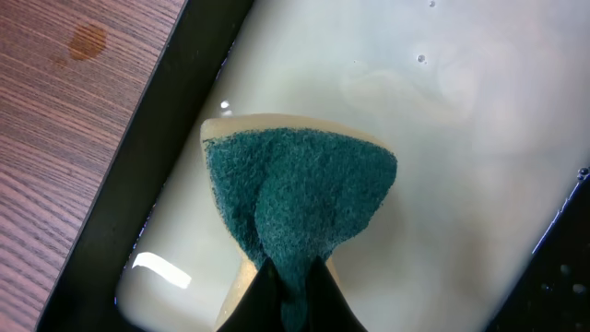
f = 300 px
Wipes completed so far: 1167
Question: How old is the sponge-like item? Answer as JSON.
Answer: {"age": null, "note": "can't tell from the photo"}

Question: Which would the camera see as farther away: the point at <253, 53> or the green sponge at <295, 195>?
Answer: the point at <253, 53>

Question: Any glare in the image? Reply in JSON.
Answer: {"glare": true, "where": "bright reflections on the white surface"}

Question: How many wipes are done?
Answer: 1167 wipes

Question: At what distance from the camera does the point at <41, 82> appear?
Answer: around 145 mm

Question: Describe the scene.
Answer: A dark gripper holds a bent, sponge-like piece with a teal top and a beige underside. It is over a shiny, wet-looking white surface with a black border and a few droplets. A striped, reddish-brown wood-look surface shows at the left.

